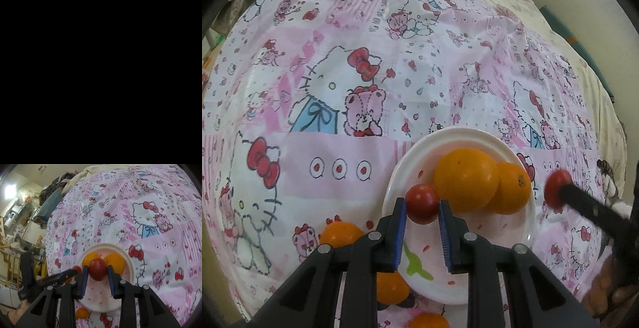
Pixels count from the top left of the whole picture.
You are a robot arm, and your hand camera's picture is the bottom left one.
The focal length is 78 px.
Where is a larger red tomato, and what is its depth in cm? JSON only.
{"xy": [97, 271], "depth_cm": 11.0}
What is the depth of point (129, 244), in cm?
19.5
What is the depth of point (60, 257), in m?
0.334
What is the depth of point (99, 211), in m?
0.296
